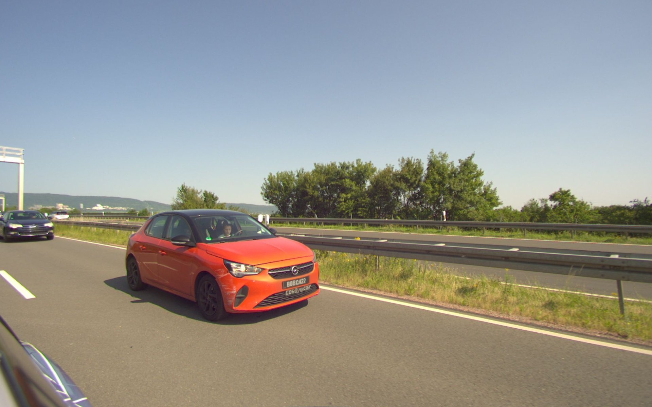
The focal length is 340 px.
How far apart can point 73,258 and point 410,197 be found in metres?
21.7

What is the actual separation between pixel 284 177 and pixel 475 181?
690 inches

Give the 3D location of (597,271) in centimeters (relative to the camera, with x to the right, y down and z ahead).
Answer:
(379, 92, 464)

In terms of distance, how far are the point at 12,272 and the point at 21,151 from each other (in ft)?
125

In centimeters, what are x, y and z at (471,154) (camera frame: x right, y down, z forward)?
(1134, -350, 2556)

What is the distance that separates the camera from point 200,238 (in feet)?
20.0

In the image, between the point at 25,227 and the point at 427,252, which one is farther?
the point at 25,227

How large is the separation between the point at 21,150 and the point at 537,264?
46856mm

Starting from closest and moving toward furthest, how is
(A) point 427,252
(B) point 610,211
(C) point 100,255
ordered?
(A) point 427,252 → (C) point 100,255 → (B) point 610,211

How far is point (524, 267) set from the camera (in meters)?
5.25

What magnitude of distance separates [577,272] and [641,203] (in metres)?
18.8

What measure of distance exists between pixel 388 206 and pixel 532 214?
11.8 meters

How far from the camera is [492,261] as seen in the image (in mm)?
5569

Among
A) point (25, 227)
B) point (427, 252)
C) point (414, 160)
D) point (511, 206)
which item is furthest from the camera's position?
point (414, 160)

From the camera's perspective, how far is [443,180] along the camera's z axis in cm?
2527

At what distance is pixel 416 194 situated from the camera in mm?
27353

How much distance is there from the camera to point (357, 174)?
2919 centimetres

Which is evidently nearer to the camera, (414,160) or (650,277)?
(650,277)

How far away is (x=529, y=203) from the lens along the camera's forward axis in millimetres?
21409

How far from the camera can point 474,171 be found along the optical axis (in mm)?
25950

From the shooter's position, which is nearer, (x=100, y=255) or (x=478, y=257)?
(x=478, y=257)

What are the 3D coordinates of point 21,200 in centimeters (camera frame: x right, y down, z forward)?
(-3146, -14, 3564)

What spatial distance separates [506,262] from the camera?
5.41 metres
